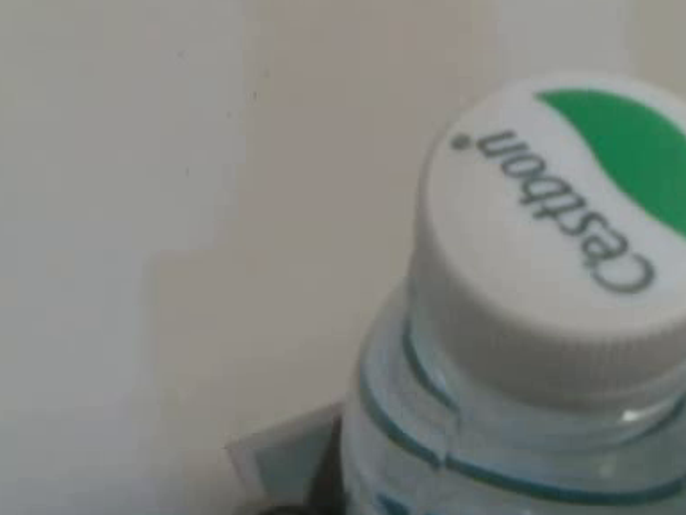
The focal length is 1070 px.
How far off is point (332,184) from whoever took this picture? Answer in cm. About 32.0 cm from the camera.
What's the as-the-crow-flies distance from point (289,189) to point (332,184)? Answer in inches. Somewhere around 0.5 in.
